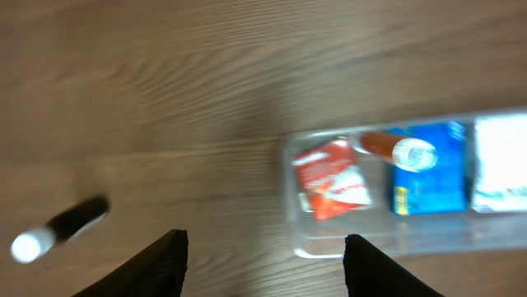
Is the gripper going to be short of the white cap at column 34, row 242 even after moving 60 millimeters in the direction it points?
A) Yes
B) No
A
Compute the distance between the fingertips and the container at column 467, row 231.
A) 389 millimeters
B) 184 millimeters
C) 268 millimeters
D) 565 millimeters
A
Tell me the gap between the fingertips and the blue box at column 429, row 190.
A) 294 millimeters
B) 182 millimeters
A
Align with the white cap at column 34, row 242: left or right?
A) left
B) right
A
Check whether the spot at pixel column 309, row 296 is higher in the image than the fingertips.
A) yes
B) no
B
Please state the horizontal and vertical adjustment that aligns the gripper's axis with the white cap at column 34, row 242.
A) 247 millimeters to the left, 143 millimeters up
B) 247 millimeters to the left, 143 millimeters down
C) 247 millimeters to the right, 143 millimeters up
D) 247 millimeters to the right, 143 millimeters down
B
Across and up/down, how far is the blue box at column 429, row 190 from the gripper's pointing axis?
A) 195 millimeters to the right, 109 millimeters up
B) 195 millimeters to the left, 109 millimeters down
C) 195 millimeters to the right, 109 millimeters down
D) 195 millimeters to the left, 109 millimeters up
C
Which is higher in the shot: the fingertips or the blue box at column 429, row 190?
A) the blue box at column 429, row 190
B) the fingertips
A
